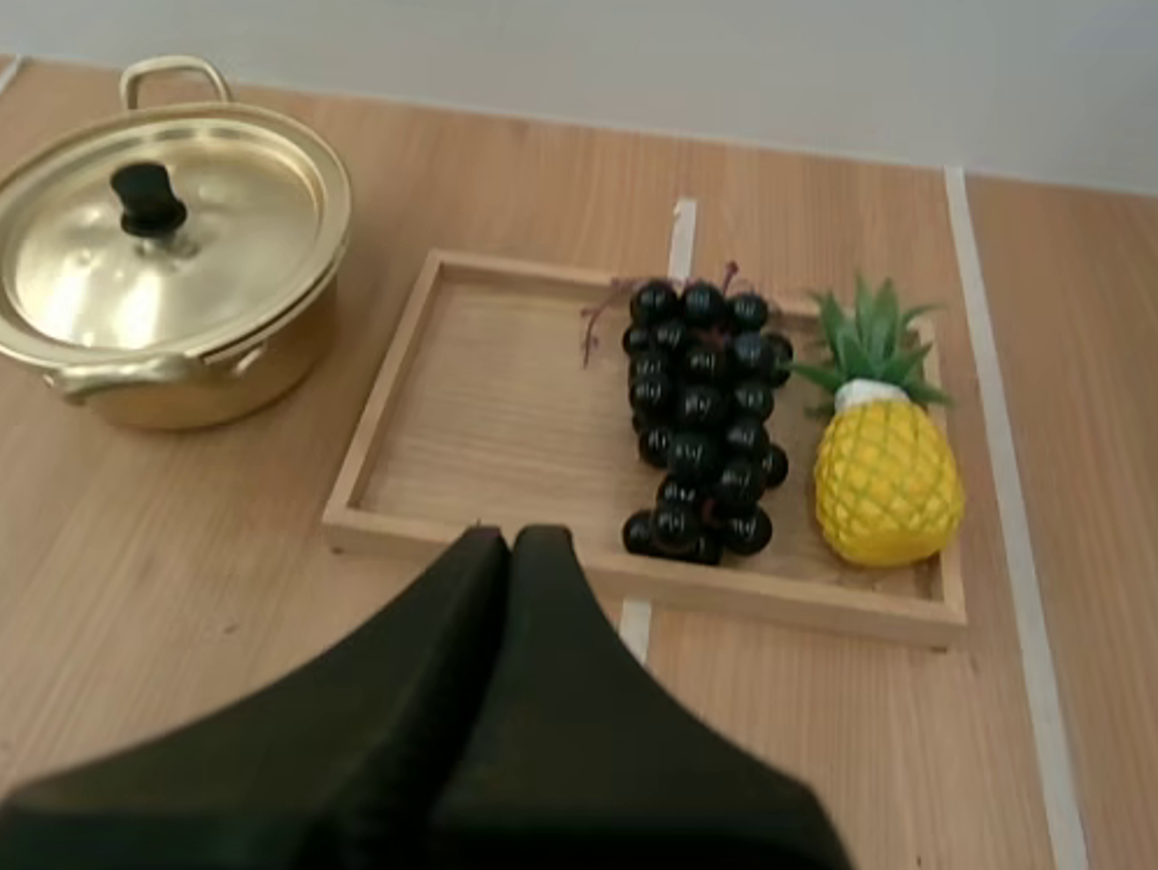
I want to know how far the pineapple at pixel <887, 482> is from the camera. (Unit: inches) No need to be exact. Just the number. 14
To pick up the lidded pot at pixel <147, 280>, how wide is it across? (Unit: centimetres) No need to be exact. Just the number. 17
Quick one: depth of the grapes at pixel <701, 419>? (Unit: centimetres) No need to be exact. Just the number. 37
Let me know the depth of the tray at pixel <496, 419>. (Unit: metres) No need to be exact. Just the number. 0.42
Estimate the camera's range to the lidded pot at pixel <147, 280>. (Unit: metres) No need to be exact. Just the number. 0.38
